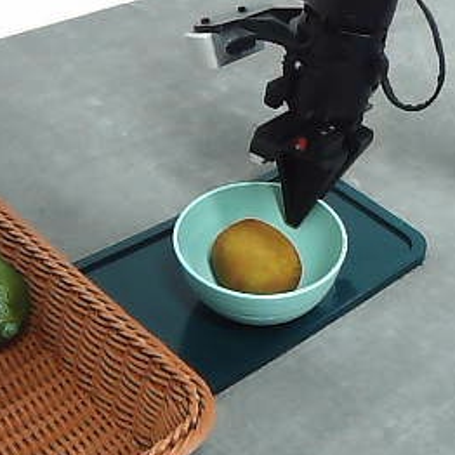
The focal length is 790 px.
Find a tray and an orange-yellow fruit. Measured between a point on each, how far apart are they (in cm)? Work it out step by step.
Tray: pixel (379, 233), depth ≈ 65.0 cm
Orange-yellow fruit: pixel (257, 257), depth ≈ 54.8 cm
Offset in the image plane ≈ 9.8 cm
Depth offset = 65.0 - 54.8 = 10.2 cm
Total distance = √(offset in the image plane² + depth offset²) = √(9.8² + 10.2²) = 14.1 cm
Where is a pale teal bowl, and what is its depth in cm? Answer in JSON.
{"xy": [318, 270], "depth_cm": 57.6}
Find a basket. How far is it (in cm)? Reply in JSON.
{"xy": [77, 408], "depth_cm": 49.5}
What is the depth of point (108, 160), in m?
0.701
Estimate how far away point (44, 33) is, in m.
0.851
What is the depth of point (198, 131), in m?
0.743
